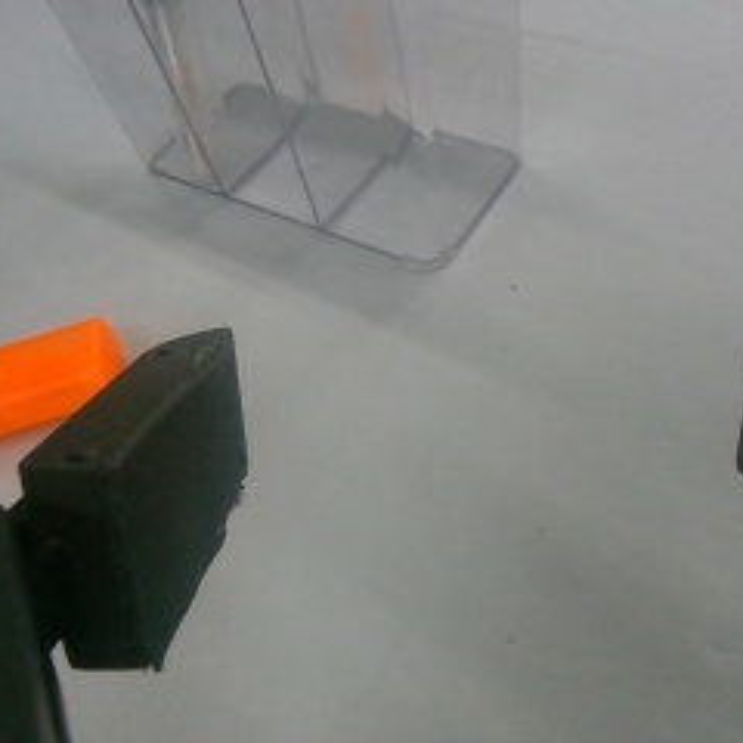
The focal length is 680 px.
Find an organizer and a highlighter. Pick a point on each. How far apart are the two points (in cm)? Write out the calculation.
Organizer: pixel (323, 109), depth ≈ 16.7 cm
Highlighter: pixel (13, 385), depth ≈ 17.1 cm
Offset across the image ≈ 10.5 cm
Depth offset = 17.1 − 16.7 = 0.4 cm
Straight-line distance = √(offset across the image² + depth offset²) = √(10.5² + 0.4²) = 10.5 cm
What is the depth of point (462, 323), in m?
0.19
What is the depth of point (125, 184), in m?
0.24
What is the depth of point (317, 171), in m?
0.19
